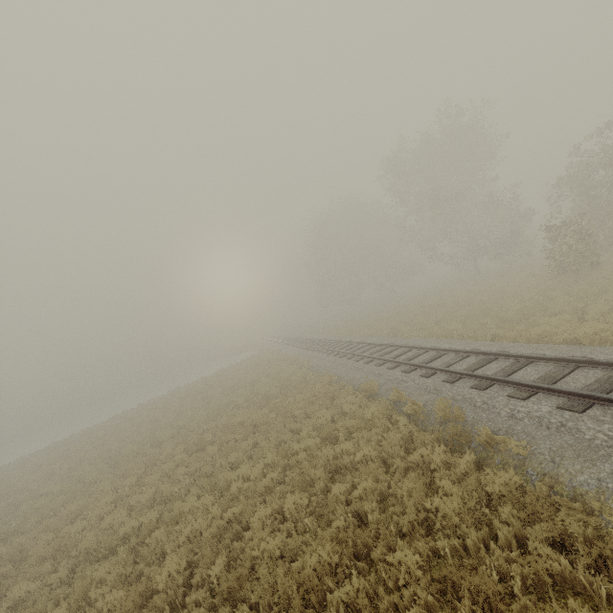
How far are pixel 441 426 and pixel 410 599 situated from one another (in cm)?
434

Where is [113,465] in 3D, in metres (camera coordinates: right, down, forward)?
(-10.45, 8.63, 16.59)

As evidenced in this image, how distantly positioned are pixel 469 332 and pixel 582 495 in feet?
35.1

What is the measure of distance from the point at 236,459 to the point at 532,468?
917 cm

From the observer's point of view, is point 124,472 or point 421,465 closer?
point 421,465

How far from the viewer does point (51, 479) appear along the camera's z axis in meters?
18.9

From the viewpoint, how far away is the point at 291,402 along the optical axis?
14.9 metres

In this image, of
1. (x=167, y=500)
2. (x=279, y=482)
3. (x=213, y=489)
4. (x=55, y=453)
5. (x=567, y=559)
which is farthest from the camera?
(x=55, y=453)

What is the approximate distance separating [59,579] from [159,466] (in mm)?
5502

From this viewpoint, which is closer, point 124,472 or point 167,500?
point 167,500

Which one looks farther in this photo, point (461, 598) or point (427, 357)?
point (427, 357)

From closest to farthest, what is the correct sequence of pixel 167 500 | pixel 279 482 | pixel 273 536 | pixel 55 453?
1. pixel 273 536
2. pixel 279 482
3. pixel 167 500
4. pixel 55 453

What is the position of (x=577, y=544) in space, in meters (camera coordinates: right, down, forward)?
(3.75, 3.30, 4.25)

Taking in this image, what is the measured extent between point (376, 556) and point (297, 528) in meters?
2.46

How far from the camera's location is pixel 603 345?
30.6ft

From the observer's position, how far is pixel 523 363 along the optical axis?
9.11 metres

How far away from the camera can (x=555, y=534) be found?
449 centimetres

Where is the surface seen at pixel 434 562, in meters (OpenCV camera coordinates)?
(2.11, 4.22, 5.05)

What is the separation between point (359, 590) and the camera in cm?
492

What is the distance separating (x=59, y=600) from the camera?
757 centimetres

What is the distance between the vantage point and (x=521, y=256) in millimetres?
28484

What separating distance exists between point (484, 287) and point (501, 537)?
23469 millimetres
